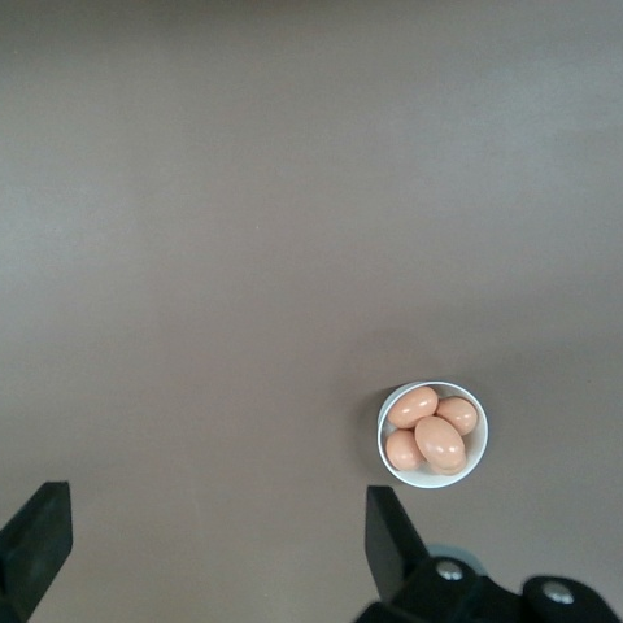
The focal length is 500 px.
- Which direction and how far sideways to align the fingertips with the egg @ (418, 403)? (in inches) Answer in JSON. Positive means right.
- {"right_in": 7.4}
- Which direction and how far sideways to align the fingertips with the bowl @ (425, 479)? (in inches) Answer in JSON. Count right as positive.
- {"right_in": 7.8}
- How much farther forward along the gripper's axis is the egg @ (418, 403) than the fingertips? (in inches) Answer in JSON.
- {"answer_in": 14.3}
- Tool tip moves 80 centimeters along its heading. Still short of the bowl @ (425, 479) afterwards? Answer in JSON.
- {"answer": false}
